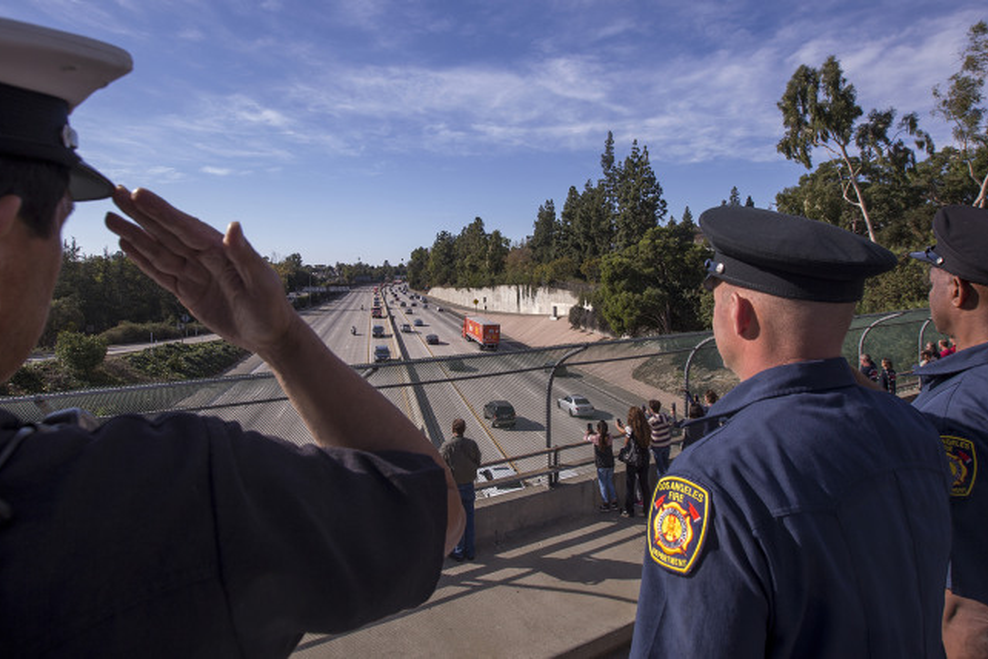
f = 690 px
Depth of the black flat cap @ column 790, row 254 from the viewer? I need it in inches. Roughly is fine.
41 inches.

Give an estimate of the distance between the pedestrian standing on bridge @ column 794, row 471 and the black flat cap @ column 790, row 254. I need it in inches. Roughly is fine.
13 inches.

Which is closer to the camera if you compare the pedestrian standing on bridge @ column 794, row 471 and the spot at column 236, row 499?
The spot at column 236, row 499.

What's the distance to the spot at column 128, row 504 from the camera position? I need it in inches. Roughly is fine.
26 inches.

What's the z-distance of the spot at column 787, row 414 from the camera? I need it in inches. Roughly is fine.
39 inches.

